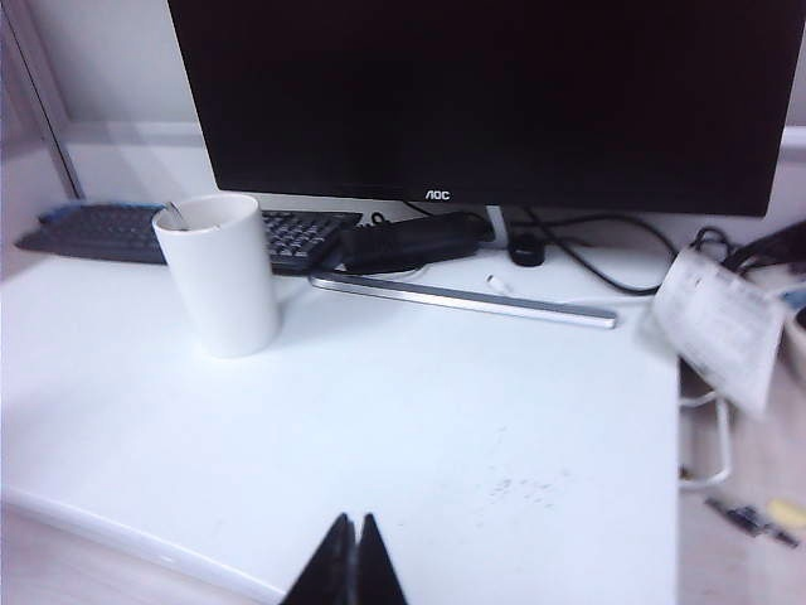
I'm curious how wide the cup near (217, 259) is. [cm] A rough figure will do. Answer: 8
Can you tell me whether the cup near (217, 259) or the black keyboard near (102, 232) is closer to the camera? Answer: cup
